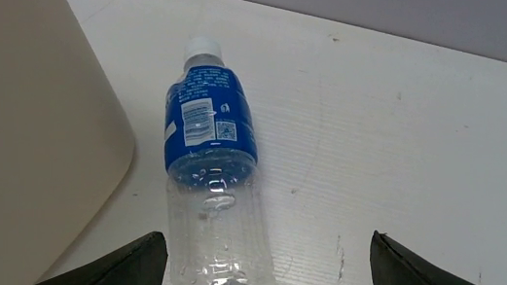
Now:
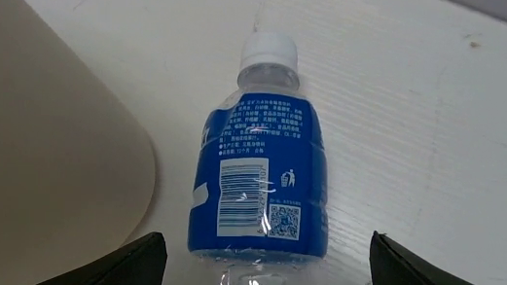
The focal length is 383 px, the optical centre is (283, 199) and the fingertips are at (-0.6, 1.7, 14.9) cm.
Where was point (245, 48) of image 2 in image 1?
[186, 49]
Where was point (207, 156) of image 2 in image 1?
[172, 106]
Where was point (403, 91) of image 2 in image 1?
[295, 71]
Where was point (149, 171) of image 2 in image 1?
[128, 140]
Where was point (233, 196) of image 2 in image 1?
[192, 122]
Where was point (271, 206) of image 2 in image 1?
[216, 123]
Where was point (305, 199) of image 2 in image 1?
[237, 119]
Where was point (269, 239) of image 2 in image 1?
[218, 140]
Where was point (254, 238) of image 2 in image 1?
[209, 142]
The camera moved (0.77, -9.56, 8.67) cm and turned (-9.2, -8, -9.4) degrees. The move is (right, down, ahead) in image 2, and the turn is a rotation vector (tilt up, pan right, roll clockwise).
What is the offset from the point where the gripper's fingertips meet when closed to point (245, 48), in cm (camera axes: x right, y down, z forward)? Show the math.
In image 1: (186, 49)
Lens distortion: small
Corrected for the turn = (186, 49) rotated by (9.2, 8, 9.4) degrees = (268, -34)
Shift in y = -34 − 48 = -82 px
Pixels from centre = -34 − 199 = -233 px
Depth = (focal length × move down − pixels from centre × move ahead) / shift = (383 × (-9.56) − (-233) × 8.67) / (-82) = (-3661.48 − (-2020.11)) / (-82) = -1641.37 / (-82) = 20.0 cm
Right of the camera = (x − centre x) × depth / focal length = (245 − 283) × 20.0 / 383 = -2.0 cm
Down from the camera = (y − centre y) × depth / focal length = (48 − 199) × 20.0 / 383 = -7.9 cm
Offset = (right, down, depth) − fingertips = (-2.0, -7.9, 20.0) − (-0.6, 1.7, 14.9) = (-1.4, -9.6, 5.1) cm
Between the fingers? no
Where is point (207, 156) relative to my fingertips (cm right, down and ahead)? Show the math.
In image 1: (172, 106)
Lens distortion: small
Corrected for the turn = (172, 106) rotated by (9.2, 8, 9.4) degrees = (245, 28)
Shift in y = 28 − 156 = -128 px
Pixels from centre = 28 − 199 = -171 px
Depth = (focal length × move down − pixels from centre × move ahead) / shift = (383 × (-9.56) − (-171) × 8.67) / (-128) = (-3661.48 − (-1482.57)) / (-128) = -2178.91 / (-128) = 17.0 cm
Right of the camera = (x − centre x) × depth / focal length = (207 − 283) × 17.0 / 383 = -3.4 cm
Down from the camera = (y − centre y) × depth / focal length = (156 − 199) × 17.0 / 383 = -1.9 cm
Offset = (right, down, depth) − fingertips = (-3.4, -1.9, 17.0) − (-0.6, 1.7, 14.9) = (-2.8, -3.6, 2.1) cm
Between the fingers? no
